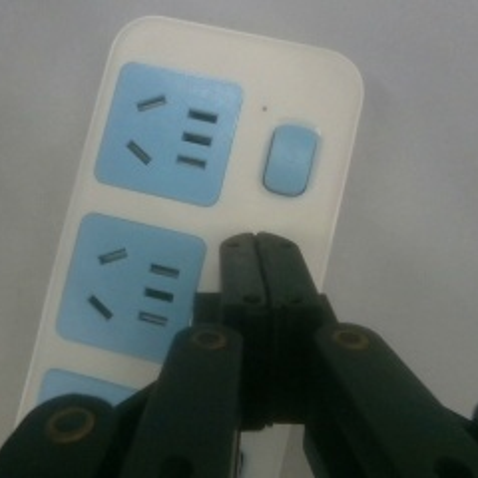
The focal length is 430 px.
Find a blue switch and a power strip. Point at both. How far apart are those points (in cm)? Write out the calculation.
Blue switch: pixel (291, 146), depth: about 10.6 cm
Power strip: pixel (218, 152), depth: about 11.1 cm
Gap across the image: about 1.8 cm
Depth gap = 11.1 - 10.6 = 0.5 cm
Straight-line distance = sqrt(gap across the image^2 + depth gap^2) = sqrt(1.8^2 + 0.5^2) = 1.9 cm
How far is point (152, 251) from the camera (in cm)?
11.2
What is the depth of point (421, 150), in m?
0.142
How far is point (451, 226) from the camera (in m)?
0.140
